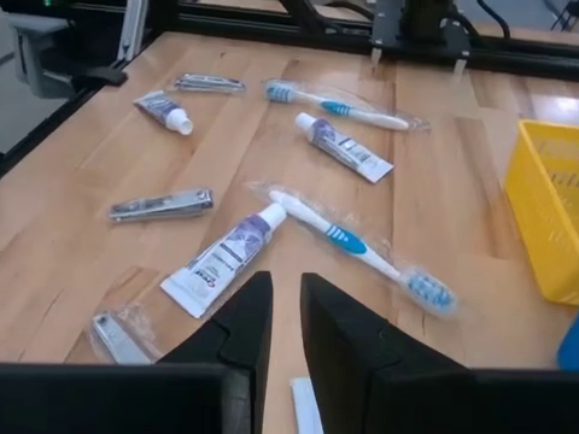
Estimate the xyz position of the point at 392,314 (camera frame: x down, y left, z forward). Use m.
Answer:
(0.063, -0.066, 0.259)

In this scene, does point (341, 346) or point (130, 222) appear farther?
point (130, 222)

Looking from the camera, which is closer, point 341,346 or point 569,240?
point 341,346

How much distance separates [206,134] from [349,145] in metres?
0.140

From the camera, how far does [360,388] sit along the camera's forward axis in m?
0.064

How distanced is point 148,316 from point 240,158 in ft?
0.571

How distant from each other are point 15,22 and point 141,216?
56.2cm

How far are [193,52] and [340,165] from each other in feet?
0.964

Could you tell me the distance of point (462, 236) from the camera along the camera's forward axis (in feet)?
1.030

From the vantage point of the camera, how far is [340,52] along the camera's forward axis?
21.52 inches

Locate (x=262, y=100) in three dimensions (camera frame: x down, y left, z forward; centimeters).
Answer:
(-13.1, 3.2, 44.0)

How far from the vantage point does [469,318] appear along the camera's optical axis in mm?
262

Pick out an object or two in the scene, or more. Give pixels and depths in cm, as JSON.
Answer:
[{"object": "white-and-blue tube", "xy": [226, 256], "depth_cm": 26.4}, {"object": "white toothbrush", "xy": [362, 247], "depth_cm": 28.4}]

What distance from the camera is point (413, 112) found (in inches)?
17.47

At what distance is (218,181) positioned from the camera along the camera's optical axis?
33.8cm

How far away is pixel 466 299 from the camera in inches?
10.74

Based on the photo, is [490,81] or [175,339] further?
[490,81]

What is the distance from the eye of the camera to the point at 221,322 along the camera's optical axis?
0.072m
